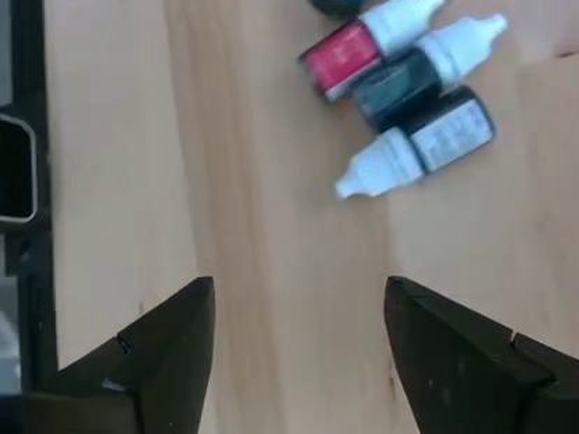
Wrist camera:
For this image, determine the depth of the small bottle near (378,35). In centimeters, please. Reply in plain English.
It's roughly 14.0 centimeters from the lens.
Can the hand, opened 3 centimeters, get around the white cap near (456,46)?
yes
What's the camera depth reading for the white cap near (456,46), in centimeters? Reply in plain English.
13.3 centimeters.
